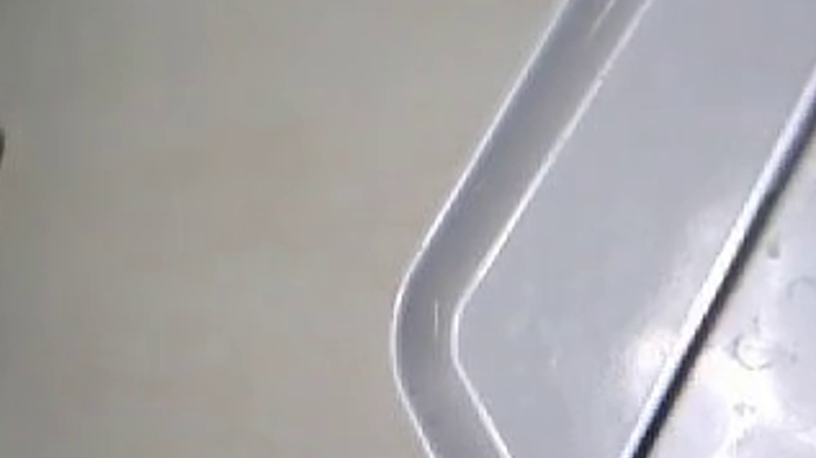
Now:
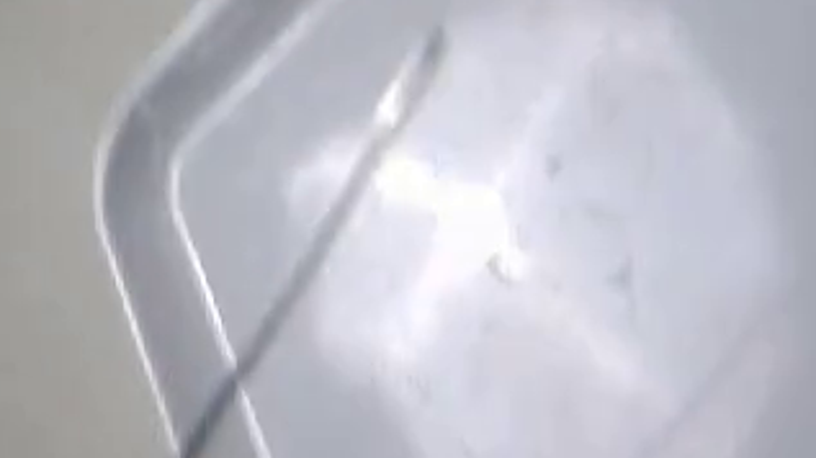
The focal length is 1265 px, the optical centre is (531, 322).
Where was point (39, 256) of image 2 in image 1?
[351, 432]
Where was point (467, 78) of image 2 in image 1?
[686, 194]
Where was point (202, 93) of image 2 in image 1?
[466, 260]
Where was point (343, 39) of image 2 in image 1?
[577, 188]
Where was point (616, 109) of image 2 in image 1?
out of view
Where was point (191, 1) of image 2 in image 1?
[448, 188]
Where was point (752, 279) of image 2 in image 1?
out of view
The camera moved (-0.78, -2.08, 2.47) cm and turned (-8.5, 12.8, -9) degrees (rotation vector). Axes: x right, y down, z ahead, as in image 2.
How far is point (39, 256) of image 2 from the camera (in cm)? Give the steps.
Match in image 1: (351, 432)
Lens distortion: small
Without the rotation = (351, 432) rotated by (8.5, -12.8, 9) degrees = (48, 190)
Disparity in y = 190 - 256 = -66 px
Pixels from centre = 190 - 322 = -132 px
Depth = (focal length · move down - pixels from centre · move ahead) / disparity = (1265 · (-2.08) - (-132) · 2.47) / (-66) = (-2631.2 - (-326.04)) / (-66) = -2305.16 / (-66) = 34.9 cm
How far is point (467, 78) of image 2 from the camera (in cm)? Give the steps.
Match in image 1: (686, 194)
Lens distortion: small
Without the rotation = (686, 194) rotated by (8.5, -12.8, 9) degrees = (437, 5)
Disparity in y = 5 - 78 = -73 px
Pixels from centre = 5 - 322 = -317 px
Depth = (focal length · move down - pixels from centre · move ahead) / disparity = (1265 · (-2.08) - (-317) · 2.47) / (-73) = (-2631.2 - (-782.99)) / (-73) = -1848.21 / (-73) = 25.3 cm
